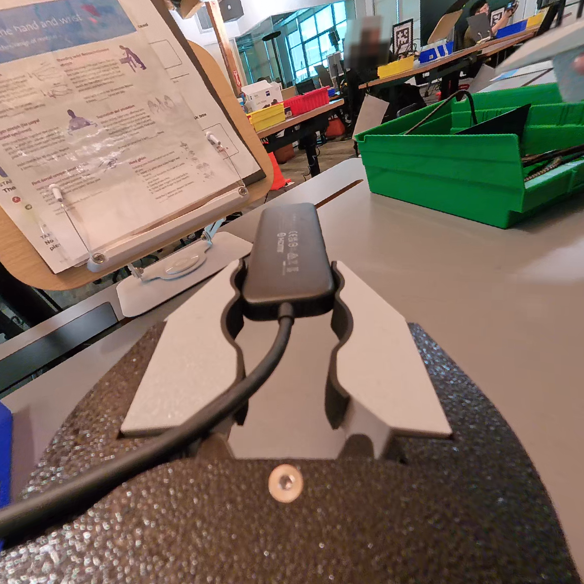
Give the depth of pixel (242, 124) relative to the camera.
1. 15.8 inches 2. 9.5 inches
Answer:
1
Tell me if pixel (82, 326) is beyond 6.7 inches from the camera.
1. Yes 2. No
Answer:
1
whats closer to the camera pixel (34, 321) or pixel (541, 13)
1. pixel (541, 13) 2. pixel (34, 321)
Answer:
2
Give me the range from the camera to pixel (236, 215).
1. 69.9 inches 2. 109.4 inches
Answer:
2
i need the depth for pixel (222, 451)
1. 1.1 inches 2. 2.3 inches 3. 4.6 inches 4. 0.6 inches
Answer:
2
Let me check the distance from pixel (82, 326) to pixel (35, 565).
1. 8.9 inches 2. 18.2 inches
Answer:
2
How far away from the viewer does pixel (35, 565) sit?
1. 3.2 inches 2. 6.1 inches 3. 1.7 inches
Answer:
3
